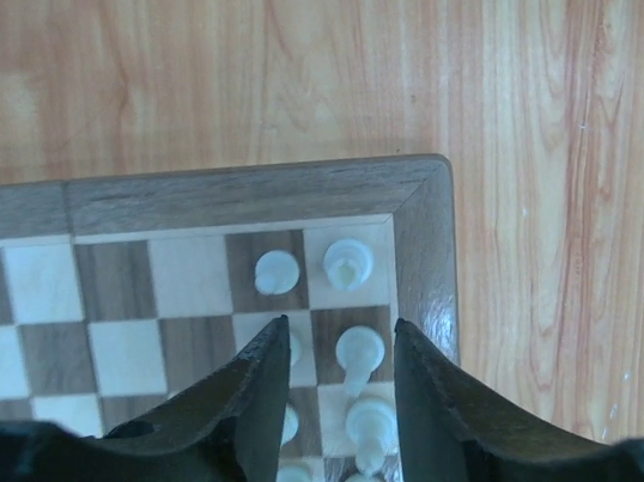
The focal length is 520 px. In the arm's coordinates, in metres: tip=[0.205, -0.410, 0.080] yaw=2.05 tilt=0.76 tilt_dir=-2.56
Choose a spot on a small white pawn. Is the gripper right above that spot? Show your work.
Small white pawn: pixel (360, 348)
Going straight down, the gripper lands at: (353, 299)
Error right in the picture ≈ 0.003 m
Error up in the picture ≈ -0.017 m
Picture right, in the arm's axes = (cos(yaw), sin(yaw)) = (cos(2.05), sin(2.05)) = (-0.461, 0.887)
Picture up, in the arm's axes = (-sin(yaw), cos(yaw)) = (-0.887, -0.461)
Move = error right · picture right + error up · picture up = 0.003 · (-0.461, 0.887) + (-0.017) · (-0.887, -0.461) = (0.014, 0.010) m
Goal = tip + move = (0.205, -0.410) + (0.014, 0.010) = (0.219, -0.400) m
Length of the move = √(0.014² + 0.010²) = 0.017 m
Lined up (within 0.02 m)? 0.017 < 0.02, so yes
